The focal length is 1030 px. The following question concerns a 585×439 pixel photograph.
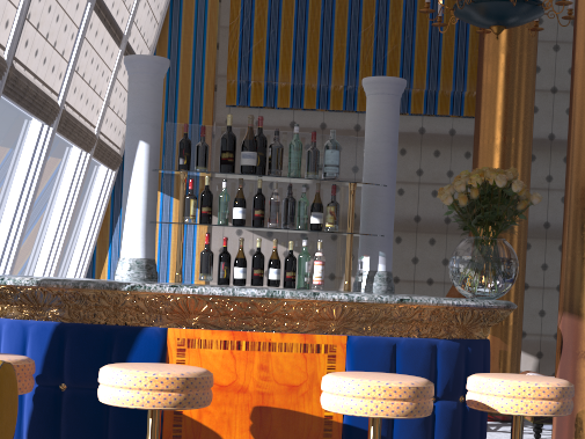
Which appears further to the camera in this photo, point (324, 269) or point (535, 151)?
point (535, 151)

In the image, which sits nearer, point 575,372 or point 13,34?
point 575,372

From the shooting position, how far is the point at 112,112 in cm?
961

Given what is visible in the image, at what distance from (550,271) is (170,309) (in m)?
7.43

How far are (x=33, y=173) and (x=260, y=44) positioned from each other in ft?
12.1

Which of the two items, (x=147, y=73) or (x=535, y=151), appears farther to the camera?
(x=535, y=151)

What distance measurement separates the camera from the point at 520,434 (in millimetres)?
3824

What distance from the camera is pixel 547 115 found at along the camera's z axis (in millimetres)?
10695

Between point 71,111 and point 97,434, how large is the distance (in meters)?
4.60

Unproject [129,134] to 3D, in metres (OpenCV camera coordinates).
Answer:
(-0.82, -0.42, 5.18)

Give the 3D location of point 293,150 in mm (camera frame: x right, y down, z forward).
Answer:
(4, -346, 5192)

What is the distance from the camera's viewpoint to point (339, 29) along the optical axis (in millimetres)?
10553

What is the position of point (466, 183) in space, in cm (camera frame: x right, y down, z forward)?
(72, -15, 435)

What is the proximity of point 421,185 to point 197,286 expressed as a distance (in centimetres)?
701

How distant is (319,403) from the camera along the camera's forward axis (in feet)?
13.0

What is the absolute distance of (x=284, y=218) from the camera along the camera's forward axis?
6121 millimetres

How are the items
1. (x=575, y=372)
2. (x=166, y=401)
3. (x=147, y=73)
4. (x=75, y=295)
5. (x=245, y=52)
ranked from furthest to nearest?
(x=245, y=52) → (x=147, y=73) → (x=575, y=372) → (x=75, y=295) → (x=166, y=401)

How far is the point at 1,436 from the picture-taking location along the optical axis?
266cm

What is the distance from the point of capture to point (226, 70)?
10667 millimetres

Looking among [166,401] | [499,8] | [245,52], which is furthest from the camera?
[245,52]

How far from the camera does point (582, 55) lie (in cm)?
447

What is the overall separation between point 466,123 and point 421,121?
461mm

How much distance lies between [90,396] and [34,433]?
0.88 feet
